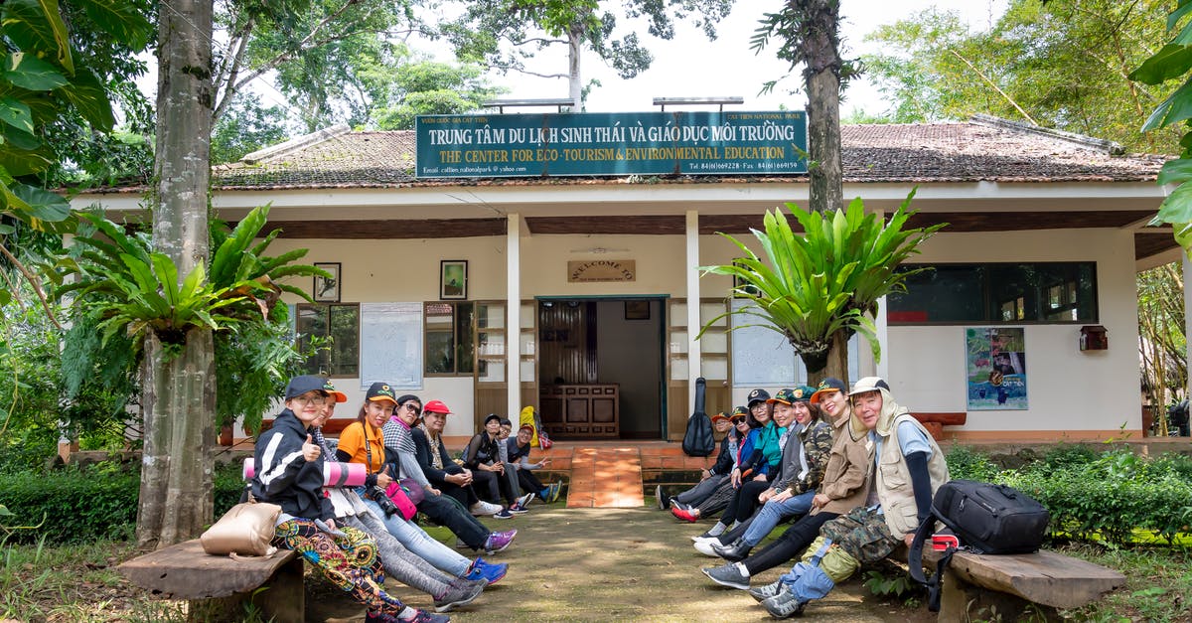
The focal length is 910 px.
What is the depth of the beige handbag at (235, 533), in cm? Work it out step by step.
Opposite edges: (201, 534), (274, 534)
True size ≈ 34.7 cm
Apparent size = 274 - 201 = 73 px
Depth = focal length · true size / apparent size = 910 · 34.7 / 73 = 432.6 cm
